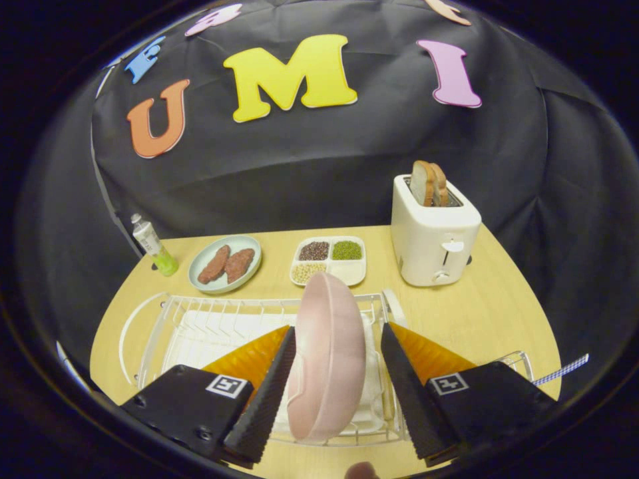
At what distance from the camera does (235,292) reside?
0.435 metres

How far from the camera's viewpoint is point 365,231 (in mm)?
572

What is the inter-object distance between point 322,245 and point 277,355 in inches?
16.84

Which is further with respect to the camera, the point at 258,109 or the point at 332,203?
the point at 332,203

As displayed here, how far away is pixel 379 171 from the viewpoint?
58.2 centimetres

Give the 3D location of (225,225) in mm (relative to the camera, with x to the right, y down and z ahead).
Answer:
(-338, -57, 721)

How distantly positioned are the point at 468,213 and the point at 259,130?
56.4 cm

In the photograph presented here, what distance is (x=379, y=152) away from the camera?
21.50 inches

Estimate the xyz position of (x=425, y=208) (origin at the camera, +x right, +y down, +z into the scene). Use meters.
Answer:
(0.175, -0.061, 0.323)

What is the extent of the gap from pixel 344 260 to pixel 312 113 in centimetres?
45.4

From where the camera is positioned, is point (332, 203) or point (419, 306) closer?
point (419, 306)

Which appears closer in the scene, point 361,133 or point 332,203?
point 361,133

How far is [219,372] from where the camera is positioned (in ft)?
0.256

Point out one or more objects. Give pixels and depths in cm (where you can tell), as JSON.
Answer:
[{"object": "small green bottle", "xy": [154, 246]}, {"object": "thin blue-and-white checked handle", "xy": [562, 370]}, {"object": "white toaster", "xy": [434, 239], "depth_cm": 30.6}, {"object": "white wire dish rack", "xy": [206, 326]}, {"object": "pink plate", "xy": [327, 359]}]

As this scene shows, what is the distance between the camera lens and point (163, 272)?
502 millimetres

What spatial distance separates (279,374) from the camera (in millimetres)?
95

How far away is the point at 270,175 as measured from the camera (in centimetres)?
60.7

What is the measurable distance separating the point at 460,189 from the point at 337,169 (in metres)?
0.421
